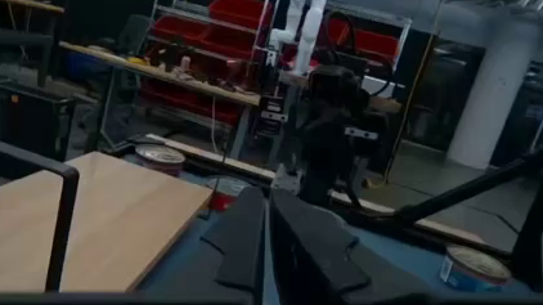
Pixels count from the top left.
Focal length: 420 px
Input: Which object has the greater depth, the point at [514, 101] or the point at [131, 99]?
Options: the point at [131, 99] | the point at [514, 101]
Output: the point at [514, 101]
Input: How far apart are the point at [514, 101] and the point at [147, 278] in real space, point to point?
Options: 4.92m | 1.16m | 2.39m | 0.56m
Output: 4.92m
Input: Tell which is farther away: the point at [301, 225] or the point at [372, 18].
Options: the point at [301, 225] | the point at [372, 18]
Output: the point at [372, 18]
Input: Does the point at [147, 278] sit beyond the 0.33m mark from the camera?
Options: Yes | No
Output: Yes
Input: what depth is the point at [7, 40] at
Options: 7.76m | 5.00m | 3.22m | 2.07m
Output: 3.22m
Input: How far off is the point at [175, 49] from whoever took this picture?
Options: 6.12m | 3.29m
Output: 3.29m
